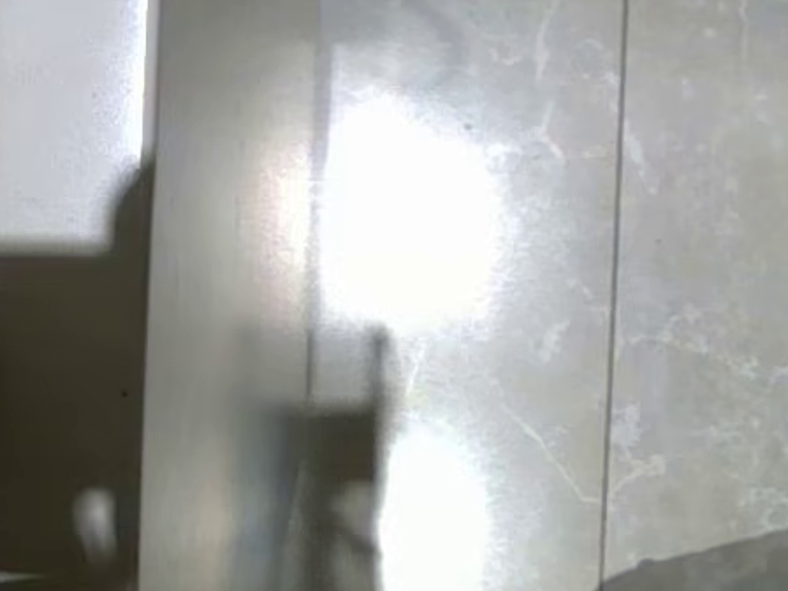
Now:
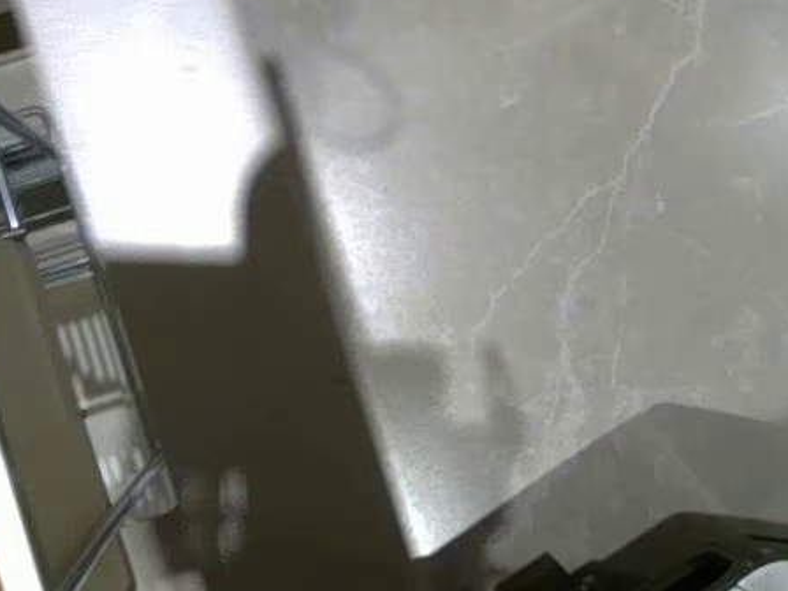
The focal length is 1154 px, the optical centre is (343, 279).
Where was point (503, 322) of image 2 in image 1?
out of view
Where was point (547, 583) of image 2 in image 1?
out of view
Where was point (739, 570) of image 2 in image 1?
out of view
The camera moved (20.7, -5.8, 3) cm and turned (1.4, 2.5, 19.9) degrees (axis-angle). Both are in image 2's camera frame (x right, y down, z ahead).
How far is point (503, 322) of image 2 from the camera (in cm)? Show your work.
Match in image 1: out of view, so can't triangulate
Depth by eye ≈ 88.1 cm
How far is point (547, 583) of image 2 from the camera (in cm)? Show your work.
Match in image 1: out of view, so can't triangulate
Depth by eye ≈ 78.8 cm
